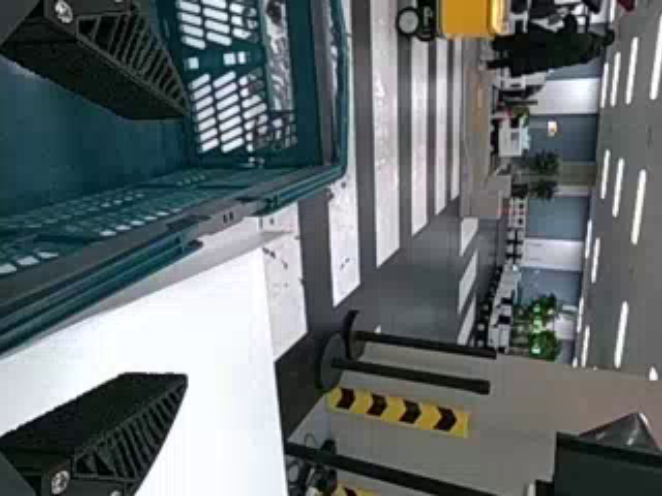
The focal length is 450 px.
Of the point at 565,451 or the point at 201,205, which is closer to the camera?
the point at 201,205

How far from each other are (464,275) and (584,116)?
8.45 m

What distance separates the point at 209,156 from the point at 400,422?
224.7 cm

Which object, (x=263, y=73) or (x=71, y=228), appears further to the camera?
(x=263, y=73)

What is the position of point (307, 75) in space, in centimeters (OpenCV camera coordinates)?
(-1.8, -13.2, 34.2)

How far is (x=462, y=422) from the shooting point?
7.384 feet

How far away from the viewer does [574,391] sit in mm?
2452

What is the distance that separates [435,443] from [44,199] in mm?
2436

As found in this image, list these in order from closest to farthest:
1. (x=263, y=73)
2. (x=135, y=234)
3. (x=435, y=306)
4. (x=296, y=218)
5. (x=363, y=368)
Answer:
1. (x=135, y=234)
2. (x=263, y=73)
3. (x=296, y=218)
4. (x=363, y=368)
5. (x=435, y=306)

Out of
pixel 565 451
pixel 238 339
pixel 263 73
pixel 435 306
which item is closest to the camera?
pixel 263 73

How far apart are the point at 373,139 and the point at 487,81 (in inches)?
196.72

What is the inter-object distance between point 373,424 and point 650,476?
143.3cm

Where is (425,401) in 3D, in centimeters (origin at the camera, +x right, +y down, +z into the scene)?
(52.2, 85.2, 245.0)

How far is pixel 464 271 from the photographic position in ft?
23.14

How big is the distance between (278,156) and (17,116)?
0.18 m

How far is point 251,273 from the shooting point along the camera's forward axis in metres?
0.53

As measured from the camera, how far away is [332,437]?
2634 mm

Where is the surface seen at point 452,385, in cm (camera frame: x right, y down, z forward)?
(61.2, 69.4, 223.0)

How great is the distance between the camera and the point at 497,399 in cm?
242.5

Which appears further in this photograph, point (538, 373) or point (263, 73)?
point (538, 373)

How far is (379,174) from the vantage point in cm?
310.1

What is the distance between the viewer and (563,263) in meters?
13.28

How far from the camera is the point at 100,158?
1.119 ft
